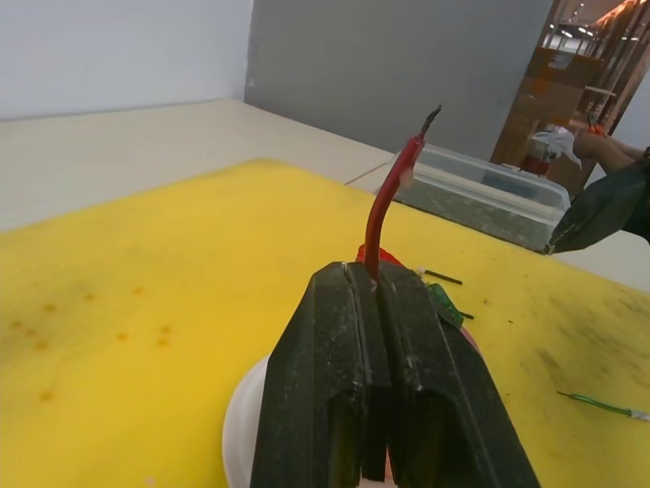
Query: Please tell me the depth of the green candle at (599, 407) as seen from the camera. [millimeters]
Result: 245 millimeters
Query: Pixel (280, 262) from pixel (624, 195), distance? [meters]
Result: 0.226 meters
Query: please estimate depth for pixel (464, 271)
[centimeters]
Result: 36.3 centimeters
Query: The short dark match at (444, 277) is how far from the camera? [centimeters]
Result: 34.3 centimeters
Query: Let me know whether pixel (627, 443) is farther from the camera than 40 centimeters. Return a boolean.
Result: False
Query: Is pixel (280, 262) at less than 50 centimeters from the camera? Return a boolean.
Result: True
